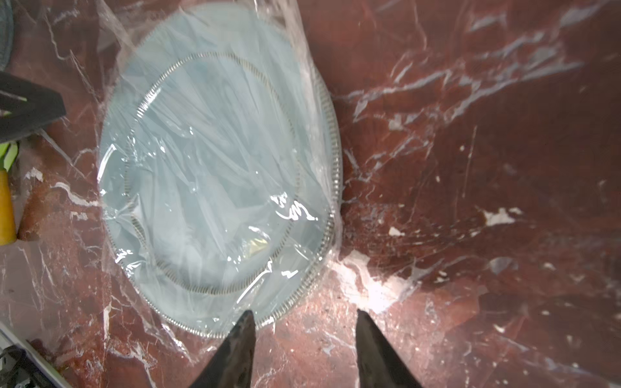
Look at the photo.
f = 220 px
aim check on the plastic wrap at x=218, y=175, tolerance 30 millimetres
nope
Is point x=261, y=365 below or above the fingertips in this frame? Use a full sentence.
Point x=261, y=365 appears below the fingertips in the frame.
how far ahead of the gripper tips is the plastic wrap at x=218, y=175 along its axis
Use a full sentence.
The gripper's remaining advance to be level with the plastic wrap at x=218, y=175 is 88 millimetres.
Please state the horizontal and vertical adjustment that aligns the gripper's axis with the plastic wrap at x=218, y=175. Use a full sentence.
To center the plastic wrap at x=218, y=175 on the tool axis, the gripper moves 64 millimetres left and 28 millimetres up.
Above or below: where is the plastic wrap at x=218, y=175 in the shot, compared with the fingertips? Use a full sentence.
The plastic wrap at x=218, y=175 appears above the fingertips in the shot.
